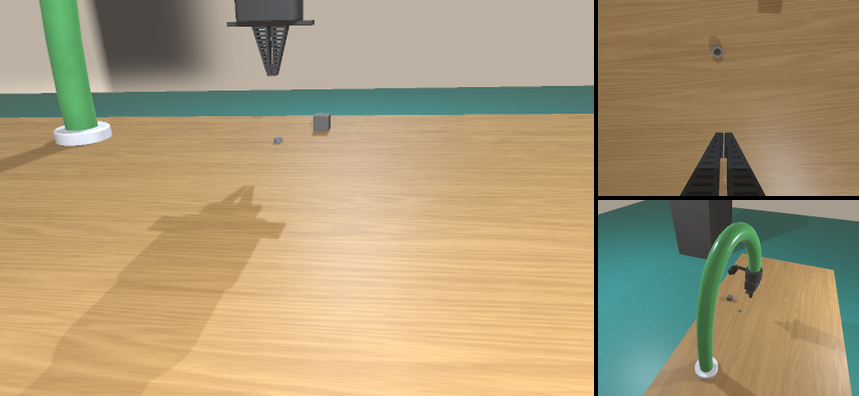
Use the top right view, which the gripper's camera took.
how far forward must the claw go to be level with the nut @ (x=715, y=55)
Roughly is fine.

10 cm.

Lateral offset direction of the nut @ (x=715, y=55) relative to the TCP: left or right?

Left.

